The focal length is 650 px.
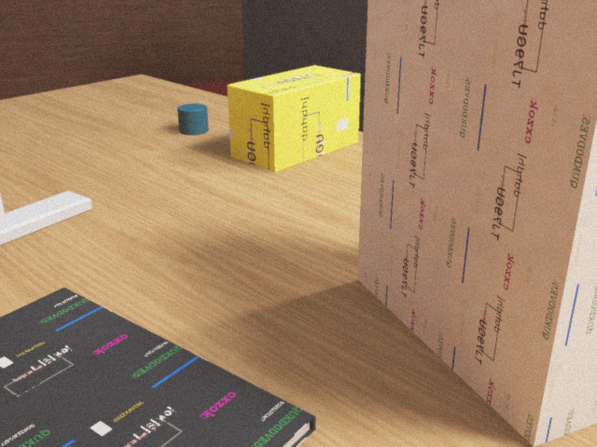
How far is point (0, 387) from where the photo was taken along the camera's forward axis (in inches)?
12.94

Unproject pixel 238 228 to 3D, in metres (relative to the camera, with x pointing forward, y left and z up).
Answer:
(0.519, 0.048, -0.004)

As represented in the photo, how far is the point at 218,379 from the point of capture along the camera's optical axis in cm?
33.4

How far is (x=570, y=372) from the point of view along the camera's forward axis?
291mm

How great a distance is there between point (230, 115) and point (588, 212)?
17.68 inches

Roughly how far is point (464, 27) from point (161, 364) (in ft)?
0.739

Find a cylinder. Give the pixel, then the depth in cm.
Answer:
[193,119], 73.5 cm

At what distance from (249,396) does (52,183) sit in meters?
0.373

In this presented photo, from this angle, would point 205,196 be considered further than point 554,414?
Yes

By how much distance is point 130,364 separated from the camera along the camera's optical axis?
345 mm

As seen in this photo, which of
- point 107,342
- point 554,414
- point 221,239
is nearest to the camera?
point 554,414

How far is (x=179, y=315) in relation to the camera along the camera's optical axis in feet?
1.330

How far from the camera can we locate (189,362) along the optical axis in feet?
1.137

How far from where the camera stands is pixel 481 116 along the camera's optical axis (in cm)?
29.5

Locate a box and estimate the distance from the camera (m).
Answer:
(293, 116), 0.629 m

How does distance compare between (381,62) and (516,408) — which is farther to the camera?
(381,62)

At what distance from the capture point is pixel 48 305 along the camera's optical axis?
0.398m

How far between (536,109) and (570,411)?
142 mm

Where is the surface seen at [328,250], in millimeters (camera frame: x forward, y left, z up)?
(483, -22, -20)
